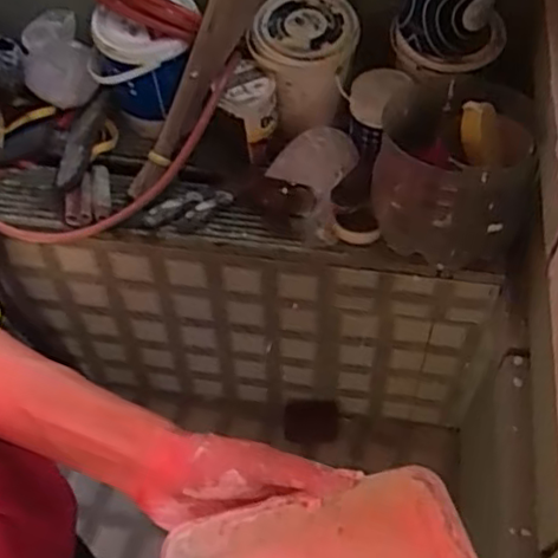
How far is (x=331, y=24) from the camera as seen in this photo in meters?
1.24

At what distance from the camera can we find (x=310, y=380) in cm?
150.1

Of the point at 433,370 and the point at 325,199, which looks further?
the point at 433,370

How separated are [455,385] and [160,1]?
0.87 m

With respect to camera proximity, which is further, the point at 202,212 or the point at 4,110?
the point at 4,110

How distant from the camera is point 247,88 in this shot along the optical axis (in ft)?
4.00

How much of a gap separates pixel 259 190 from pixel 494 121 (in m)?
0.39

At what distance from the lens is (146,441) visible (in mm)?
437

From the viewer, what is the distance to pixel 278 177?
1221 mm

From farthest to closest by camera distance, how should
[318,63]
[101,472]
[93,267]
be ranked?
[93,267] → [318,63] → [101,472]

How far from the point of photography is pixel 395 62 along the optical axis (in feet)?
4.09

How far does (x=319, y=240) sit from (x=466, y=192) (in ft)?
0.91

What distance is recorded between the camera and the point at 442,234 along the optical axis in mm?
1087

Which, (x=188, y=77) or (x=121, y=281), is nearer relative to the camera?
(x=188, y=77)

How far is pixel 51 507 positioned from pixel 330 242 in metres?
0.77

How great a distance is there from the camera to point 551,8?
47.01 inches

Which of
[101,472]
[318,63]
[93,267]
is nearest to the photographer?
[101,472]

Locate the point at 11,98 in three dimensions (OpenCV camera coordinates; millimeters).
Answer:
(-484, -325, 1373)

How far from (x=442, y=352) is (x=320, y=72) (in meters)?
0.55

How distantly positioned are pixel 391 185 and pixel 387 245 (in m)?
0.11

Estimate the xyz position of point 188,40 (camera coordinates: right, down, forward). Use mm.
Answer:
(-145, -384, 1220)

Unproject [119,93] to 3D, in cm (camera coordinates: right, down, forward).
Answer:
(-27.6, -32.0, 131.0)

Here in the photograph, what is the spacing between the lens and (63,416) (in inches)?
17.32
